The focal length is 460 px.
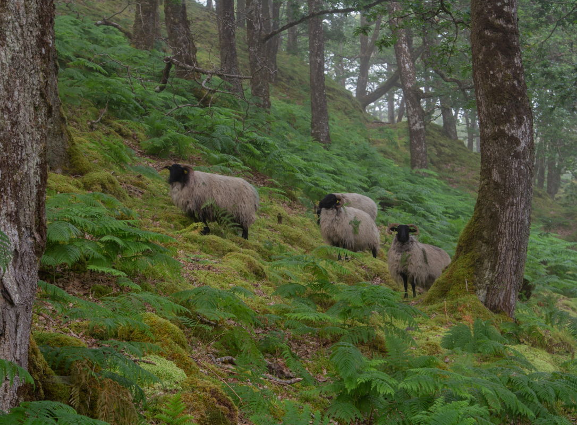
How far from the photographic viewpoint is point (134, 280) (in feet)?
16.7

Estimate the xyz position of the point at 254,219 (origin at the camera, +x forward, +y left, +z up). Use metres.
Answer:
(9.69, 0.72, -0.15)

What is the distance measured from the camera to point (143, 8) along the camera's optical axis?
16.4 metres

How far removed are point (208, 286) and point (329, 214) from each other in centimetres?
689

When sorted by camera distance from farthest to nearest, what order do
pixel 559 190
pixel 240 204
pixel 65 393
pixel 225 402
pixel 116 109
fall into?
pixel 559 190 > pixel 116 109 > pixel 240 204 > pixel 225 402 > pixel 65 393

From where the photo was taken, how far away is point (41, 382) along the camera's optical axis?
259 cm

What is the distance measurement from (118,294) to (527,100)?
21.8ft

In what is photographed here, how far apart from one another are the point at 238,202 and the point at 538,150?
26418mm

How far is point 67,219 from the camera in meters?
4.64

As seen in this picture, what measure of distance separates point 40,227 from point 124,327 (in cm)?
155

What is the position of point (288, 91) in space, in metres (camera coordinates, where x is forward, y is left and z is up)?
(25.80, -0.01, 6.76)

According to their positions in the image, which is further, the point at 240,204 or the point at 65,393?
the point at 240,204

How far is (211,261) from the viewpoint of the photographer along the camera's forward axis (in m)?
6.50

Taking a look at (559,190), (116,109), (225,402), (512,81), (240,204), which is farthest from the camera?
(559,190)

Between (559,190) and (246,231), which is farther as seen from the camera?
(559,190)

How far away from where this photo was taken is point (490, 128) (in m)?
7.25

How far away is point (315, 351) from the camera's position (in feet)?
17.2

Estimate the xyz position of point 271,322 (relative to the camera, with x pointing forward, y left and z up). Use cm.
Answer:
(539, 20, -129)

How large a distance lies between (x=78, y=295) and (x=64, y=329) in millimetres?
824

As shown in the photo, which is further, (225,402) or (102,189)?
(102,189)

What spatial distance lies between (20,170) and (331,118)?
22.4 metres

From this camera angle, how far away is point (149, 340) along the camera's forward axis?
12.7ft

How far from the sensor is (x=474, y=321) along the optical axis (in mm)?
6152
